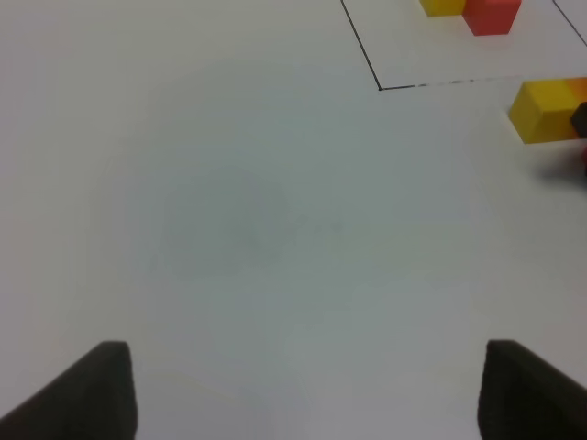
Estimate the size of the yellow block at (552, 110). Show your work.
True span ≈ 5.9 cm
Edge pixels: (509, 114), (576, 108)
Apparent span = √((576 - 509)² + (114 - 108)²) = 67 px
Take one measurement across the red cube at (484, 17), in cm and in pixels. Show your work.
True span ≈ 5.2 cm
Edge pixels: (464, 17), (515, 17)
Apparent span = 515 - 464 = 51 px
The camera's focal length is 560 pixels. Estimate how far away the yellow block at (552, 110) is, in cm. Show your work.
Depth = focal length · true span / apparent span = 560 · 5.9 / 67 = 49.3 cm
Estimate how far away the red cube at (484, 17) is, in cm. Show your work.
Depth = focal length · true span / apparent span = 560 · 5.2 / 51 = 57.1 cm
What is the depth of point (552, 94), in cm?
48.9
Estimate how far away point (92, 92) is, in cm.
52.8
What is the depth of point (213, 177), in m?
0.470
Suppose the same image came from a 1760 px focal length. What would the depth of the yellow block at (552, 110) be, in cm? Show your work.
Depth = focal length · true span / apparent span = 1760 · 5.9 / 67 = 155.0 cm
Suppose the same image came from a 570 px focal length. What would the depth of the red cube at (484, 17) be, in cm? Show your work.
Depth = focal length · true span / apparent span = 570 · 5.2 / 51 = 58.1 cm
